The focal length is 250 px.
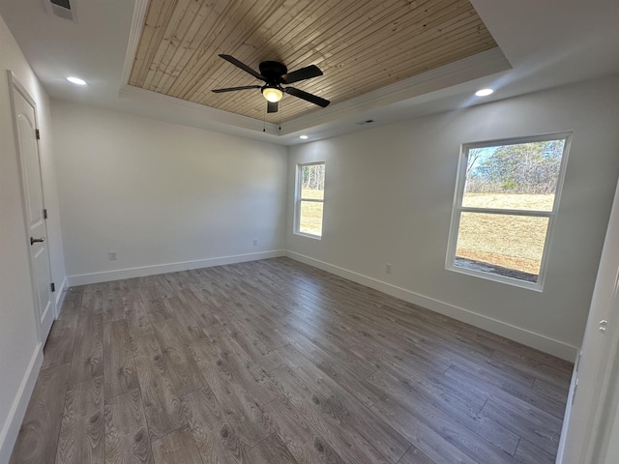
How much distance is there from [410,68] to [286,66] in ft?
4.03

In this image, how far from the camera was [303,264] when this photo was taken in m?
5.18

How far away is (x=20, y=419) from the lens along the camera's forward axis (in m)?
1.47

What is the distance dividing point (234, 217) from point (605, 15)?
4.82m

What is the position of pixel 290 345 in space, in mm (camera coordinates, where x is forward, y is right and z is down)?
(2387, -179, 1080)

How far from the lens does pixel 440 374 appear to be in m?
2.08

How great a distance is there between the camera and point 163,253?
4.23m

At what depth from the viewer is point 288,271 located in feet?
15.3

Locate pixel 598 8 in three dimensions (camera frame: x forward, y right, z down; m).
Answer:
(1.39, 1.60, -1.24)

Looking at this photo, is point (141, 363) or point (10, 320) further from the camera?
point (141, 363)

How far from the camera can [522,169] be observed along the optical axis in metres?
2.59

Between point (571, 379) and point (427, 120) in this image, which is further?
point (427, 120)

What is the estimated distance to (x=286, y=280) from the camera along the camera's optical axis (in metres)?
4.12

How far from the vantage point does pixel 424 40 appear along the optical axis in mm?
2047

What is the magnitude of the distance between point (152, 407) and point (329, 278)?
3.02 m

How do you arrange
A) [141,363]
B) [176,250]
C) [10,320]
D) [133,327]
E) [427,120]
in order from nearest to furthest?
[10,320], [141,363], [133,327], [427,120], [176,250]

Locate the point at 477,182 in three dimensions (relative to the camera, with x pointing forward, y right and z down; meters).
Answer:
(2.91, 1.95, -0.58)

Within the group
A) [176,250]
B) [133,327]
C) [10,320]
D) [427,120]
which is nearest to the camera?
[10,320]

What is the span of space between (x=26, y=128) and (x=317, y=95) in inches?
112

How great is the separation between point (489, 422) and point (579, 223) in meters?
1.90

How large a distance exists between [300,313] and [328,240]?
1923 millimetres

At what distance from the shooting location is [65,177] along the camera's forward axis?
10.9 feet

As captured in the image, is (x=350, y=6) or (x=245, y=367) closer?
(x=350, y=6)
